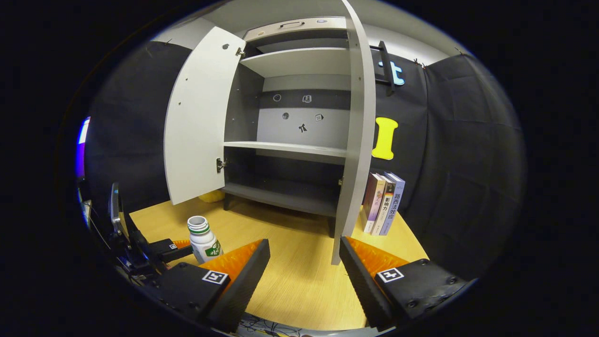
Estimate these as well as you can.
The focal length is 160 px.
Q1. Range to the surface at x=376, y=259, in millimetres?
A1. 87 mm

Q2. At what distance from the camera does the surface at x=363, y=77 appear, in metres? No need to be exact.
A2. 0.16 m

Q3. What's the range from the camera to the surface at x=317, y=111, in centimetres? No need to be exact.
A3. 64 cm

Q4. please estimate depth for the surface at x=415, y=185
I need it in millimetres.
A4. 818 mm

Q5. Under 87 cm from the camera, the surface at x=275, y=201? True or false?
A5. true

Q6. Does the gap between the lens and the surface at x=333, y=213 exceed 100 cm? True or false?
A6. false

